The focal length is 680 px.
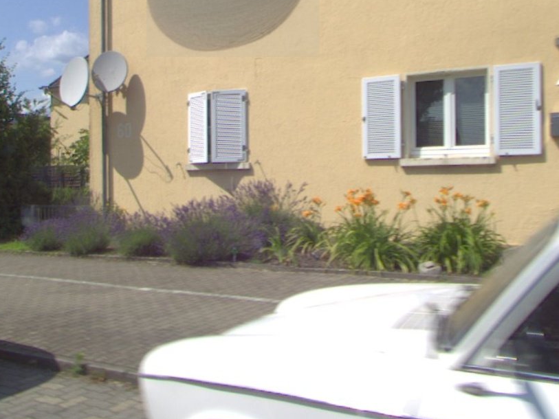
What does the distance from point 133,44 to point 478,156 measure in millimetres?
7414

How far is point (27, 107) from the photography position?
1502 cm

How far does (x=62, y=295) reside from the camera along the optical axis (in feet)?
25.4

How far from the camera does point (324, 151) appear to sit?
1193 cm

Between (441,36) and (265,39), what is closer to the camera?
(441,36)

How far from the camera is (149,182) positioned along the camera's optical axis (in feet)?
45.6

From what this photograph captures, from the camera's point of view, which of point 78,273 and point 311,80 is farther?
point 311,80

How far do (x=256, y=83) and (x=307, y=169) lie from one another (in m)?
1.87

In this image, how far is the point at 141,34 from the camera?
1386 cm

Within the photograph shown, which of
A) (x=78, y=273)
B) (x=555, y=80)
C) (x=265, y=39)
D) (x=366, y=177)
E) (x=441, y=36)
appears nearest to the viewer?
(x=78, y=273)

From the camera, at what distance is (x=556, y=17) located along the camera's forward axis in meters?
10.0

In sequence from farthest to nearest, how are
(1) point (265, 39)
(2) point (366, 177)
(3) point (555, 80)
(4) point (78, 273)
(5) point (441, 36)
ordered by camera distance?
(1) point (265, 39), (2) point (366, 177), (5) point (441, 36), (3) point (555, 80), (4) point (78, 273)

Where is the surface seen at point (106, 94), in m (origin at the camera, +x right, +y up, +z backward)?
(-3.72, 2.38, -14.23)

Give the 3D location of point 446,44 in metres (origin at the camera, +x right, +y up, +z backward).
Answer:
(2.64, 2.52, -10.81)

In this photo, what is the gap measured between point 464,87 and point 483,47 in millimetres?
688

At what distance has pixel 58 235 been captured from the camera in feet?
37.8

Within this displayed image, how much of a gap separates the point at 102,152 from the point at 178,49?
2.83 m

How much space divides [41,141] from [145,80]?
383 cm

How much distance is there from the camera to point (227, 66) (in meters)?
12.9

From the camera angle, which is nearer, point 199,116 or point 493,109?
point 493,109

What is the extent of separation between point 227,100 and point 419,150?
370 cm

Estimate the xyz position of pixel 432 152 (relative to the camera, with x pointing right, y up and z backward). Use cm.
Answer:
(249, 90, -1118)

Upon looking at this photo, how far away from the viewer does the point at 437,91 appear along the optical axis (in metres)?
11.2
